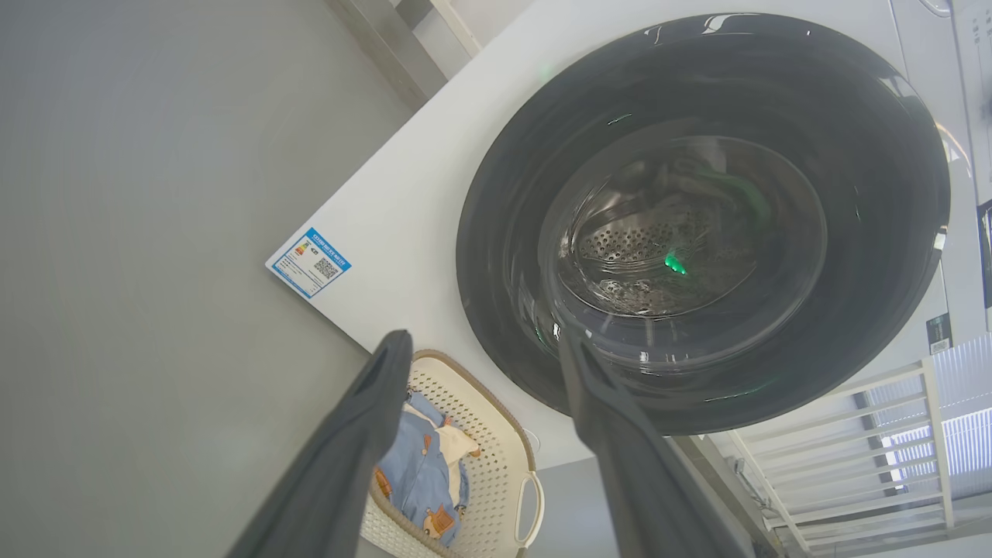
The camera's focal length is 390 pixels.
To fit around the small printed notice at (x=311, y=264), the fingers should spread 0.067 m.
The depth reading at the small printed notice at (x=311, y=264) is 0.513 m.
